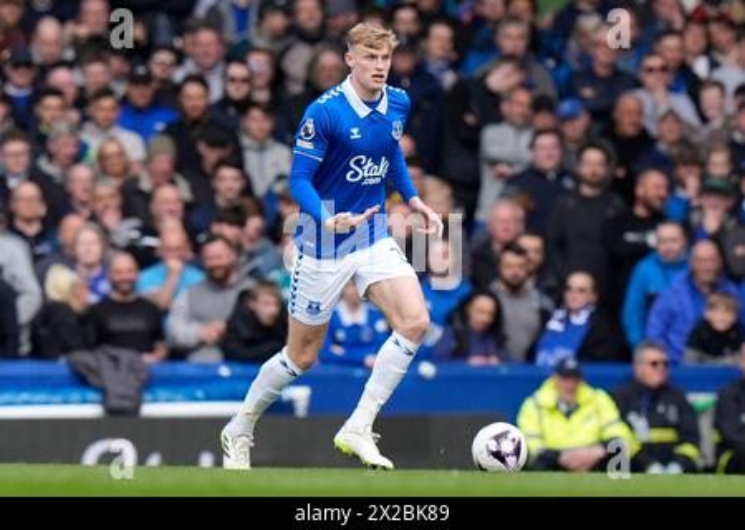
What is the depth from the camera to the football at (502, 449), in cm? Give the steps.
Opposite edges: (471, 447), (526, 447)
True size across the view ≈ 32.7 cm
Apparent size = 526 − 471 = 55 px
Focal length ≈ 2200 px
Distance from the camera = focal length × true size / apparent size = 2200 × 32.7 / 55 = 1308.0 cm
